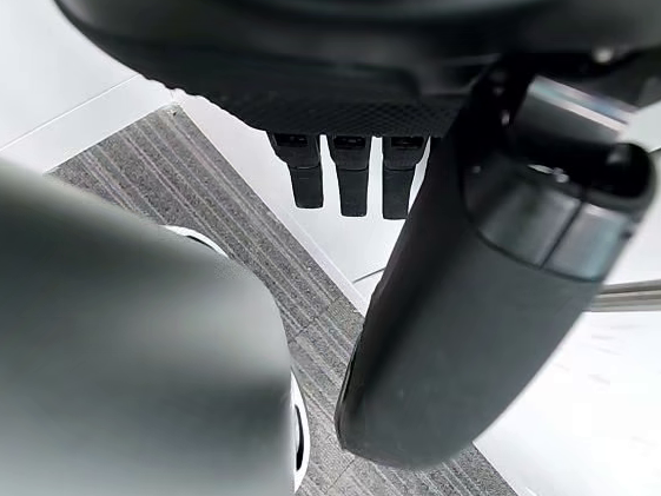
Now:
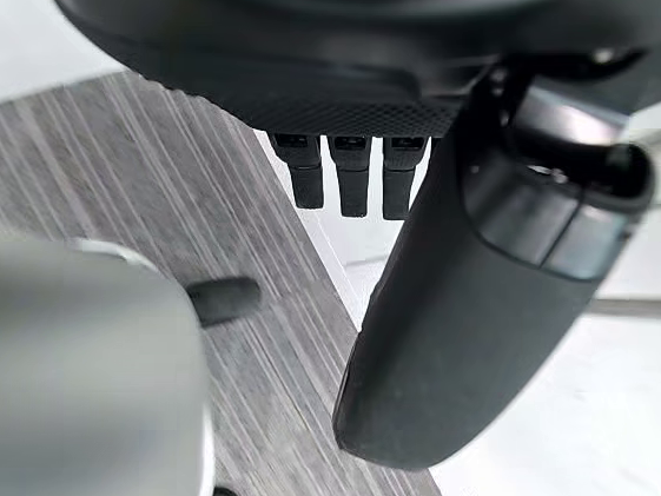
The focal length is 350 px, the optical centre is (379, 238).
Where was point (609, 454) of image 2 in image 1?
[657, 440]
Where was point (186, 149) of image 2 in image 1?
[177, 206]
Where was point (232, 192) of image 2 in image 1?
[231, 237]
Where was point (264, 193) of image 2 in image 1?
[261, 230]
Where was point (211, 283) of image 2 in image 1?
hidden
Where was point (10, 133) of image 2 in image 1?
hidden
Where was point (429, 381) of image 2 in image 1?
on the gripper
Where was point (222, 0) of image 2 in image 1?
on the gripper
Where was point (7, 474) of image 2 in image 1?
out of view
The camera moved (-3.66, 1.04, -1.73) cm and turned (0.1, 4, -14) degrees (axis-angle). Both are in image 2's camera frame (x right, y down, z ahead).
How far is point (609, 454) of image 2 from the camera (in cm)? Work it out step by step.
In image 1: (657, 440)
Lens distortion: small
Corrected for the turn = (657, 440) rotated by (-0.1, -4, 14) degrees = (566, 487)
Parallax in x = 566 - 609 = -43 px
Pixels from centre = 566 - 379 = 187 px
Depth = (focal length × move right - pixels from centre × move ahead) / parallax = (350 × (-3.66) - 187 × (-1.73)) / (-43) = (-1281 - (-323.51)) / (-43) = -957.49 / (-43) = 22.3 cm
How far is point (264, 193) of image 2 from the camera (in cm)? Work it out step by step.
In image 1: (261, 230)
Lens distortion: small
Corrected for the turn = (261, 230) rotated by (-0.1, -4, 14) degrees = (239, 198)
Parallax in x = 239 - 264 = -25 px
Pixels from centre = 239 - 379 = -140 px
Depth = (focal length × move right - pixels from centre × move ahead) / parallax = (350 × (-3.66) - (-140) × (-1.73)) / (-25) = (-1281 - 242.2) / (-25) = -1523.2 / (-25) = 60.9 cm
